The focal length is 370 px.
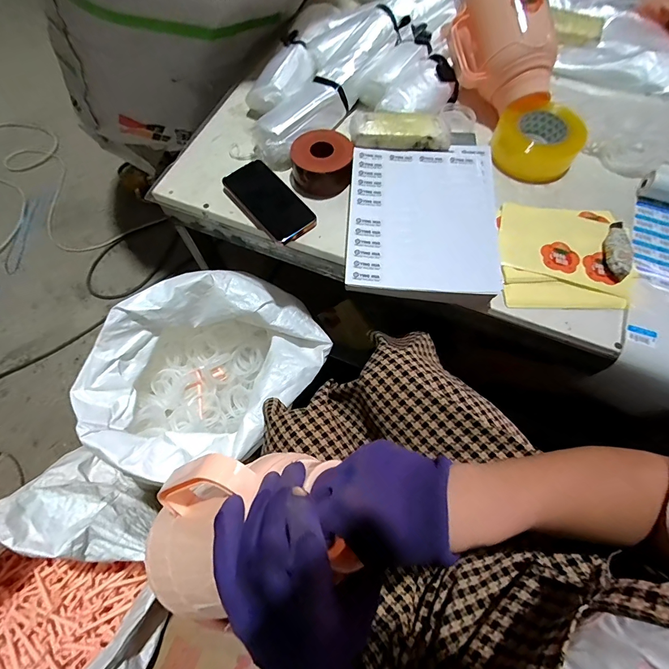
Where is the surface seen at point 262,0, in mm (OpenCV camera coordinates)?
(-138, -641, 706)

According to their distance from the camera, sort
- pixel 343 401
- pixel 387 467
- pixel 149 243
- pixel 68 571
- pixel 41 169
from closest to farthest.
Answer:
pixel 387 467 < pixel 343 401 < pixel 68 571 < pixel 149 243 < pixel 41 169

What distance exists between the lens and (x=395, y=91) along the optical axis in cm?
61.8

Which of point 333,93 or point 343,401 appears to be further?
point 333,93

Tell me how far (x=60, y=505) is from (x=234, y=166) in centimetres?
64.6

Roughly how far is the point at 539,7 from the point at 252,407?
2.543 ft

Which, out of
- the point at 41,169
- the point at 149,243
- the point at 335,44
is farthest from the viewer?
the point at 41,169

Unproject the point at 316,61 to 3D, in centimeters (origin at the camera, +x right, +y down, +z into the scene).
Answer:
(-3.3, -50.5, 68.2)

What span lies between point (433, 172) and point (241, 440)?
52.1 cm

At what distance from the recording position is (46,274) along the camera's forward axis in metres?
1.252

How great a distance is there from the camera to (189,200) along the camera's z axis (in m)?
0.602

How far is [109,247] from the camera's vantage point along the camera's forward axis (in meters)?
1.311

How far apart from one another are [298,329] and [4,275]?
1215 millimetres

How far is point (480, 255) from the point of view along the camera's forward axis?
52.1 cm

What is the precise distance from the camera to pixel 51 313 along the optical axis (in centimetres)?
119.6

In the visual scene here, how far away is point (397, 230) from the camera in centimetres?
52.8

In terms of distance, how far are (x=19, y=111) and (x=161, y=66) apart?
1.304 meters

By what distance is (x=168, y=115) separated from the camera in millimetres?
844

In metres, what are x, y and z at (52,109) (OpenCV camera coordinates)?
(-1.159, -0.926, 1.517)

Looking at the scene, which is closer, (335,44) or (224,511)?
(224,511)

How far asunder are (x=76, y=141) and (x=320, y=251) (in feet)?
5.005

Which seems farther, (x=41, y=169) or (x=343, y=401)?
(x=41, y=169)

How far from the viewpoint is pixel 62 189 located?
4.616ft
